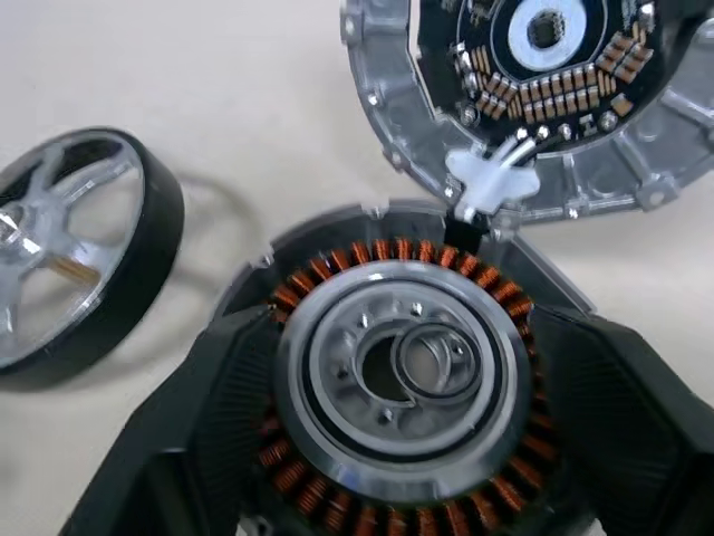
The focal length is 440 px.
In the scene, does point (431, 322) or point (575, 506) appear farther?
point (431, 322)

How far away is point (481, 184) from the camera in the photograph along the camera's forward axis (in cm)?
11.7

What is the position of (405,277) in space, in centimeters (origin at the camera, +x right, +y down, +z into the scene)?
(1.4, 0.2, 11.9)

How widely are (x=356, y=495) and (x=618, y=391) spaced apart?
0.05 m

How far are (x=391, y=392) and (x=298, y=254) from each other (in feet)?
0.15

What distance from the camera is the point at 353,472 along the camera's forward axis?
0.09m

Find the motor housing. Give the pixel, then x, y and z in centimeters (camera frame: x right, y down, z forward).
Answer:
(402,374), at (1.1, 2.4, 10.3)

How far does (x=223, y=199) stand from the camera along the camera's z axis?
0.578 ft

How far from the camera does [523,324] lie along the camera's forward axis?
0.11 m

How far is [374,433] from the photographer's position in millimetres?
95

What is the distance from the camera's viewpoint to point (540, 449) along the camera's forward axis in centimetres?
9.2

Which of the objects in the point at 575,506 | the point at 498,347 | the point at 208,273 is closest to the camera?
the point at 575,506

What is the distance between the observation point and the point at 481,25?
0.339 feet

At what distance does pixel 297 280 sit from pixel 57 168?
0.304ft

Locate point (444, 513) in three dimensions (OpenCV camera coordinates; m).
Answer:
(0.018, 0.048, 0.087)

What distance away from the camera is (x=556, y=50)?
0.10 m

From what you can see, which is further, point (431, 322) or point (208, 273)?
point (208, 273)

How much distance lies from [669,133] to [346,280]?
0.264 ft
